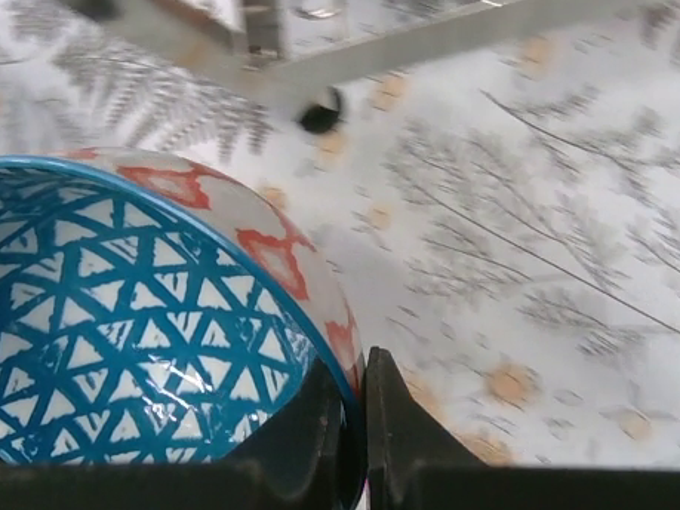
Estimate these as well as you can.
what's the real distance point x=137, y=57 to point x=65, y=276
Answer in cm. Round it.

20 cm

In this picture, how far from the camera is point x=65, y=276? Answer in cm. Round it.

16 cm

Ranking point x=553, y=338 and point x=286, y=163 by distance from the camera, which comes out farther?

point x=286, y=163

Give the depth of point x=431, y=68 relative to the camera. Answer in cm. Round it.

25 cm

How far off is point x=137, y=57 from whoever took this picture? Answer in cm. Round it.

32 cm

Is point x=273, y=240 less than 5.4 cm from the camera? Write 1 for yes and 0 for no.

0

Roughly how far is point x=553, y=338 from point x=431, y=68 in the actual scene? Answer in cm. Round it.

12 cm

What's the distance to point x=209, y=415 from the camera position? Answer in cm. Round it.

17 cm

